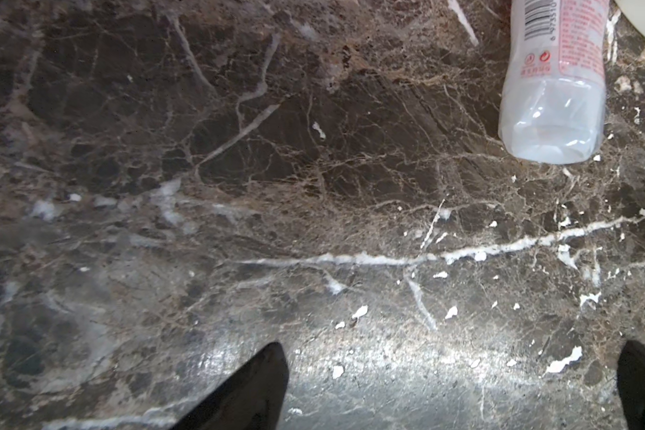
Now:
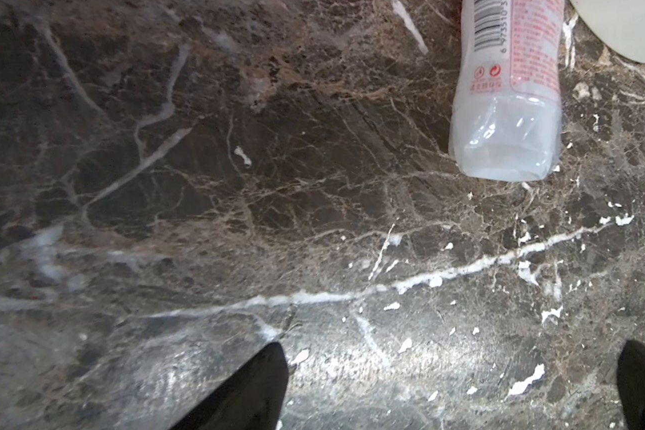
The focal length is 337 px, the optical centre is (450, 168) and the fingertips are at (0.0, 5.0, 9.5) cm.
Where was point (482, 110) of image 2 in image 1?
[531, 92]
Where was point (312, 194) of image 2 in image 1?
[374, 167]
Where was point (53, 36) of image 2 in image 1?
[180, 26]
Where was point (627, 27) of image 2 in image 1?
out of view
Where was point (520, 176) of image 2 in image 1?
[565, 157]
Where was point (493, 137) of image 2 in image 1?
[541, 117]
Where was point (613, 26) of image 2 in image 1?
out of view
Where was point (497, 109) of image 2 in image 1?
[546, 91]
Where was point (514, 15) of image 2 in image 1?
[563, 6]
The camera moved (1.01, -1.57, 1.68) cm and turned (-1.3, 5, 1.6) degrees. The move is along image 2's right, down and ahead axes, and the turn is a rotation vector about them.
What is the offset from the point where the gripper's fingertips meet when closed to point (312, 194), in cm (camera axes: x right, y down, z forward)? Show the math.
Match in image 1: (374, 167)
Lens distortion: small
Without the rotation = (374, 167) rotated by (1.3, -5, -1.6) degrees = (342, 162)
Shift in y = 162 - 194 = -32 px
Pixels from centre = 162 - 168 = -6 px
Depth = (focal length * move down - pixels from centre * move ahead) / shift = (337 * (-1.57) - (-6) * 1.68) / (-32) = (-529.09 - (-10.08)) / (-32) = -519.01 / (-32) = 16.2 cm
Right of the camera = (x - centre x) * depth / focal length = (312 - 450) * 16.2 / 337 = -6.6 cm
Down from the camera = (y - centre y) * depth / focal length = (194 - 168) * 16.2 / 337 = 1.2 cm
From the fingertips = (right, down, depth) - fingertips = (-6.6, 1.2, 16.2) - (0.0, 5.0, 9.5) = (-6.6, -3.8, 6.7) cm
Between the fingers? no
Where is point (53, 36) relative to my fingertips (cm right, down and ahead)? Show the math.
Match in image 1: (180, 26)
Lens distortion: small
Without the rotation = (180, 26) rotated by (1.3, -5, -1.6) degrees = (120, 14)
Shift in x = 120 - 53 = 67 px
Pixels from centre = 120 - 450 = -330 px
Depth = (focal length * move right - pixels from centre * move ahead) / shift = (337 * 1.01 - (-330) * 1.68) / 67 = (340.37 - (-554.4)) / 67 = 894.77 / 67 = 13.4 cm
Right of the camera: about -15.8 cm
Down from the camera: about -4.9 cm
From the fingertips = (right, down, depth) - fingertips = (-15.8, -4.9, 13.4) - (0.0, 5.0, 9.5) = (-15.8, -9.9, 3.9) cm
Between the fingers? no
